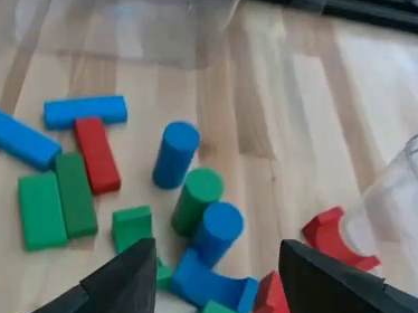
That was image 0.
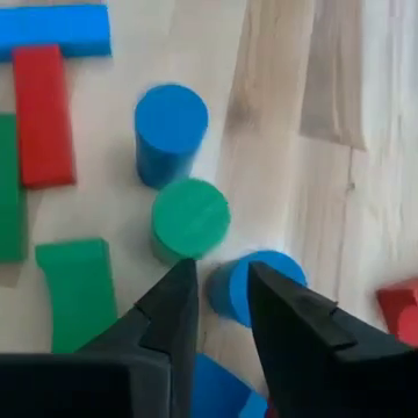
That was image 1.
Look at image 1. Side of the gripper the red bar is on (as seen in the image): left
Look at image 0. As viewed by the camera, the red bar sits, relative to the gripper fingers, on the left.
